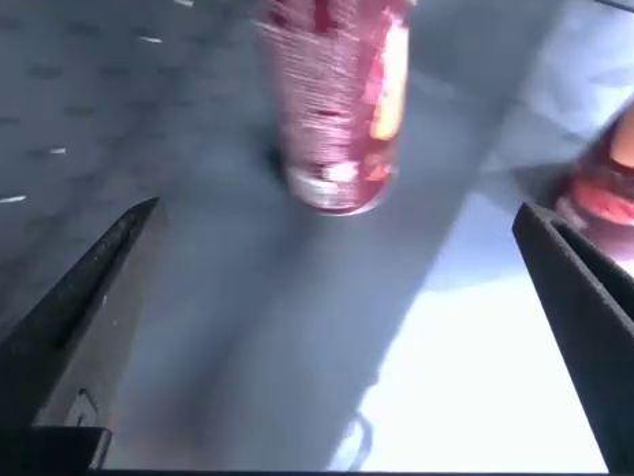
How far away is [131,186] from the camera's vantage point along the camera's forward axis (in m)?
0.248

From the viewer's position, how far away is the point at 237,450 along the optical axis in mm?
224

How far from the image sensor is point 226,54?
0.272 metres

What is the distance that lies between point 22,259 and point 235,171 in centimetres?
12.8

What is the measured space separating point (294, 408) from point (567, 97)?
256mm

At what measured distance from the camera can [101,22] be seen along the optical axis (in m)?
0.185

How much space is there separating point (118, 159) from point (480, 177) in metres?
0.206

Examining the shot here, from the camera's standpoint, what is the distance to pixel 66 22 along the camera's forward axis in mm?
171

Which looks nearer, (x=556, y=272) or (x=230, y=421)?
(x=556, y=272)

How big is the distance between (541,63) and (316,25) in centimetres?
22.9

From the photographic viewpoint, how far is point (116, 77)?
205mm

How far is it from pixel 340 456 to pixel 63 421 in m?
0.178

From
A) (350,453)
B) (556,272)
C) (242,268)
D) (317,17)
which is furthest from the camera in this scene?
(242,268)

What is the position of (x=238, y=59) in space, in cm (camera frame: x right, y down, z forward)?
(-5.1, -11.6, 28.5)

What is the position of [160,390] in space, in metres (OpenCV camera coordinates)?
(-0.084, 0.082, 0.236)

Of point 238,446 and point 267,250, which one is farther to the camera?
point 267,250

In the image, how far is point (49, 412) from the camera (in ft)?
0.217

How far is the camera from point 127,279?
0.096m

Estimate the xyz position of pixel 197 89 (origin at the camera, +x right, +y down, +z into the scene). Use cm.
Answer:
(-7.1, -8.9, 26.2)

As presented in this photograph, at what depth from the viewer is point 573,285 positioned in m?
0.100

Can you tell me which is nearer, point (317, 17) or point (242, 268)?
point (317, 17)

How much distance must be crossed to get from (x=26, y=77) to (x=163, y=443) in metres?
0.182

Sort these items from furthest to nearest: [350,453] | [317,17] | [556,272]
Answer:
[350,453], [317,17], [556,272]
